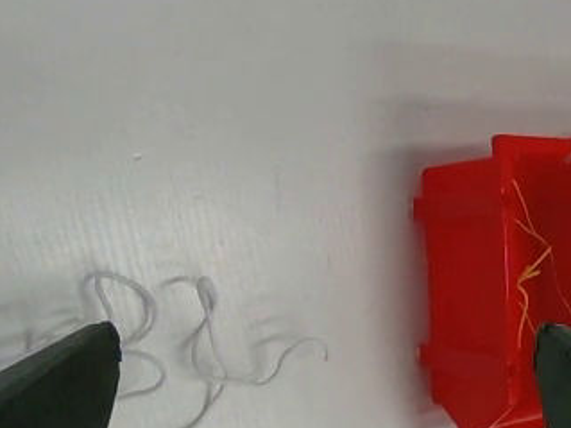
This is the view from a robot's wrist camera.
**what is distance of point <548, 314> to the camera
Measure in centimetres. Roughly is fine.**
46

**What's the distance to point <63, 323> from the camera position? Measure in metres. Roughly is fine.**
0.33

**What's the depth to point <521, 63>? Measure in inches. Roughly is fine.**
19

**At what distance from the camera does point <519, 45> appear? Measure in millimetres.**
479

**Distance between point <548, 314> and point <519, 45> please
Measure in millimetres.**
185

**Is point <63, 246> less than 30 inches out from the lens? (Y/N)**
Y

